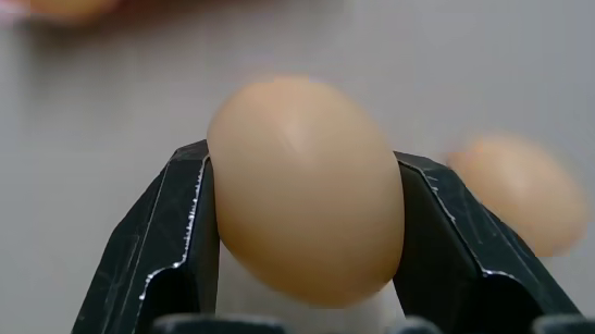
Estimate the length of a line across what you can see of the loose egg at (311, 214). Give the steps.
Physical span ~ 4.3 cm
Endpoints: (293, 77), (323, 306)
Span in the image = sqrt((323 - 293)**2 + (306 - 77)**2) = 231 px
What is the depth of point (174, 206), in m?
0.067
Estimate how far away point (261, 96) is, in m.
0.082
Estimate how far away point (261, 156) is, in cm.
7.5
